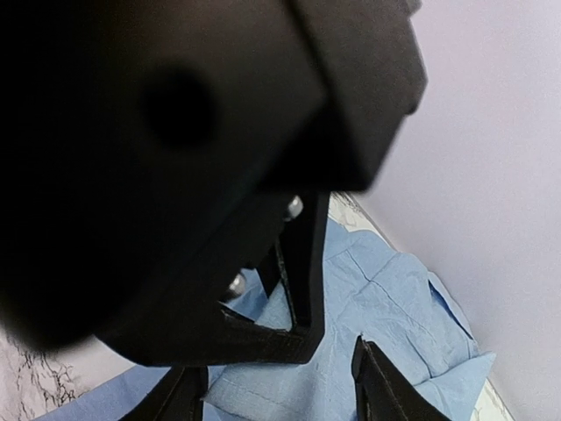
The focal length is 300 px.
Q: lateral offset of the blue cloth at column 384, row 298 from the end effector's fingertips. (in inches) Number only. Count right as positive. 5.9
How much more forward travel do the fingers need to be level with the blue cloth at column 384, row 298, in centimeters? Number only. 22.2
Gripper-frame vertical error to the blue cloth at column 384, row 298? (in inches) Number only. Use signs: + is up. -7.3
